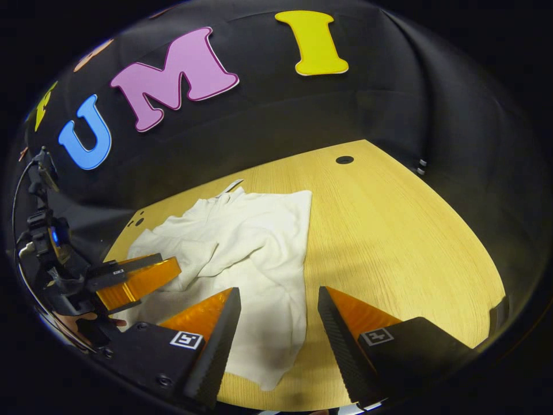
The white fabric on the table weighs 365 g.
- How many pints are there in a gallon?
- 8 pints
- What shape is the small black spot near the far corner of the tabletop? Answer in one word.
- Oval
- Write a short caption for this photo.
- A robot gripper reaches toward a crumpled piece of fabric on a wooden table, with colourful letters on the dark backdrop behind.
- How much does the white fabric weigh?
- 365 g
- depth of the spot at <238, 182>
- The depth is 23.8 inches.
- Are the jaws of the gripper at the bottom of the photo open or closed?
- Open
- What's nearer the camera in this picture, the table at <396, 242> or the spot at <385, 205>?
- That would be the table at <396, 242>.
